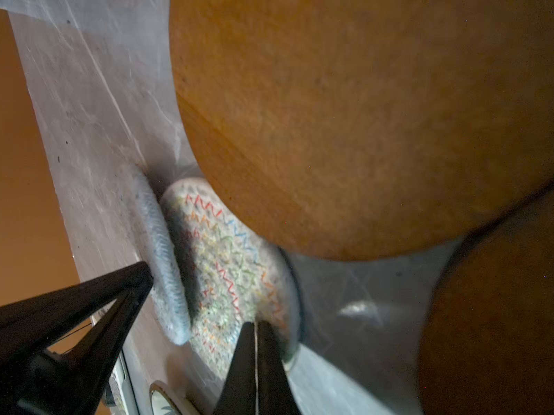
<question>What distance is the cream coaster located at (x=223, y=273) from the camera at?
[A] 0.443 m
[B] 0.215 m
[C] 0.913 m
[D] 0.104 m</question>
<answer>D</answer>
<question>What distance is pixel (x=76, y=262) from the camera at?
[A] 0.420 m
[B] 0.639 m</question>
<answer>A</answer>
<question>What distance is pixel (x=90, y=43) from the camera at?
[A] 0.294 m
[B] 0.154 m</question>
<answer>B</answer>
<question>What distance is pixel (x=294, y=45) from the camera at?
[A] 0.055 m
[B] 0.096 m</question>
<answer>A</answer>
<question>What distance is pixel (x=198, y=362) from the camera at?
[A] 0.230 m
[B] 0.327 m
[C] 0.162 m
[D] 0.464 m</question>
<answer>C</answer>
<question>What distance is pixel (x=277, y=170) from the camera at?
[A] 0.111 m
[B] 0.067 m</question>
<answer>B</answer>
